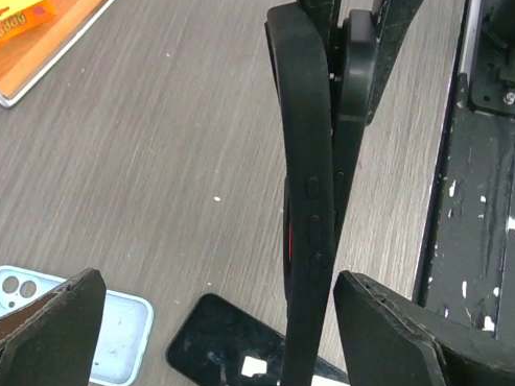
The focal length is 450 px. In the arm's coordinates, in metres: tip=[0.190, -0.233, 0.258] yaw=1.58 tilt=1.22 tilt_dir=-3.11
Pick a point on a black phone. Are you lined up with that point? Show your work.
Black phone: pixel (227, 348)
Where the gripper would land if it went straight down: (245, 345)
Offset right in the picture ≈ -0.015 m
Offset up in the picture ≈ -0.003 m
Picture right, in the arm's axes = (cos(yaw), sin(yaw)) = (cos(1.58), sin(1.58)) = (-0.009, 1.000)
Picture up, in the arm's axes = (-sin(yaw), cos(yaw)) = (-1.000, -0.009)
Move = offset right × picture right + offset up × picture up = -0.015 × (-0.009, 1.000) + (-0.003) × (-1.000, -0.009) = (0.003, -0.015) m
New position = tip + move = (0.190, -0.233) + (0.003, -0.015) = (0.193, -0.248) m
Distance to move = √(0.003² + (-0.015)²) = 0.015 m
Lined up (within 0.02 m)? 0.015 < 0.02, so yes
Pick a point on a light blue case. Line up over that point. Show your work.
Light blue case: pixel (129, 314)
Where the gripper would land if it went straight down: (245, 345)
Offset right in the picture ≈ -0.101 m
Offset up in the picture ≈ 0.026 m
Picture right, in the arm's axes = (cos(yaw), sin(yaw)) = (cos(1.58), sin(1.58)) = (-0.009, 1.000)
Picture up, in the arm's axes = (-sin(yaw), cos(yaw)) = (-1.000, -0.009)
Move = offset right × picture right + offset up × picture up = -0.101 × (-0.009, 1.000) + 0.026 × (-1.000, -0.009) = (-0.025, -0.101) m
New position = tip + move = (0.190, -0.233) + (-0.025, -0.101) = (0.165, -0.334) m
Distance to move = √((-0.025)² + (-0.101)²) = 0.104 m
Lined up before moving (within 0.02 m)? 0.104 ≥ 0.02, so no
